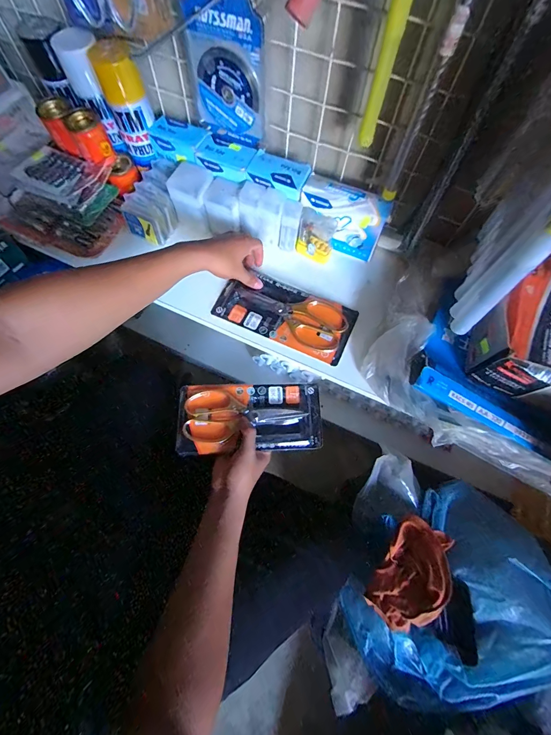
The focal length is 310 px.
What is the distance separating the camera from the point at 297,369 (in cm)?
75.1

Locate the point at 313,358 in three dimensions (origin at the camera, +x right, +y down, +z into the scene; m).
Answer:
(0.062, -0.015, 0.513)

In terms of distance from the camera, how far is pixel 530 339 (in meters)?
0.371

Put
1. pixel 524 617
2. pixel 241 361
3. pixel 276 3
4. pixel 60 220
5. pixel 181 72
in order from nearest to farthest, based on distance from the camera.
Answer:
pixel 276 3
pixel 524 617
pixel 181 72
pixel 60 220
pixel 241 361

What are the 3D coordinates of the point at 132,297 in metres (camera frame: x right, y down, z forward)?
(-0.174, -0.085, 0.378)

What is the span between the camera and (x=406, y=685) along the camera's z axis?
0.455 m

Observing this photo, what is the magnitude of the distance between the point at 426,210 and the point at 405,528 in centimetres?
48.7

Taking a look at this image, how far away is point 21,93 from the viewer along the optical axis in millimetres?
609

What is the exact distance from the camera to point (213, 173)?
20.60 inches

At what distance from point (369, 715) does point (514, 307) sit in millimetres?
682

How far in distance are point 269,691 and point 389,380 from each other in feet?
2.137

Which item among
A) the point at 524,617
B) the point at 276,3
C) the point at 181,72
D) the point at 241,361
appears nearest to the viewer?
the point at 276,3

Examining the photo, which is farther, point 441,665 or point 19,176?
point 19,176

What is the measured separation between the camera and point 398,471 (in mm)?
528

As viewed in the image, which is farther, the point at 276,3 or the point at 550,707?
the point at 550,707

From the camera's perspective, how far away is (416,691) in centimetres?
45.0

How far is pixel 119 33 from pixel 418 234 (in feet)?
1.705

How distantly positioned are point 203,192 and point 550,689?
896mm

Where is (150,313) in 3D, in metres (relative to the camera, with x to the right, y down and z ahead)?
(-0.340, -0.146, 0.845)

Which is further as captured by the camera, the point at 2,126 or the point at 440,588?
the point at 2,126

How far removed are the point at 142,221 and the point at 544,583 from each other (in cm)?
84.1

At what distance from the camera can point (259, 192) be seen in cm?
50.5

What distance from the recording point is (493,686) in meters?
0.423
